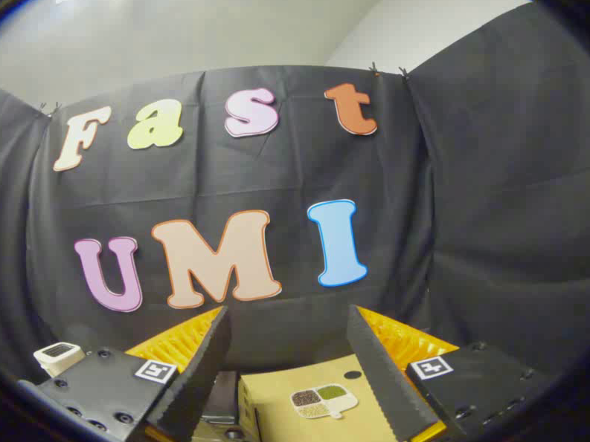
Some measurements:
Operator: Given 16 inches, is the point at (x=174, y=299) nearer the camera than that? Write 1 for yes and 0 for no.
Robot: 0
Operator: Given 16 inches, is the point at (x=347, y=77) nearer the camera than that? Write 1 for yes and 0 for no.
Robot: 0
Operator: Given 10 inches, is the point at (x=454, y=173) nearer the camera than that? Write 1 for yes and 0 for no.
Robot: 0
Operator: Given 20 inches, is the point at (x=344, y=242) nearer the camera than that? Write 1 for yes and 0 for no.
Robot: 0
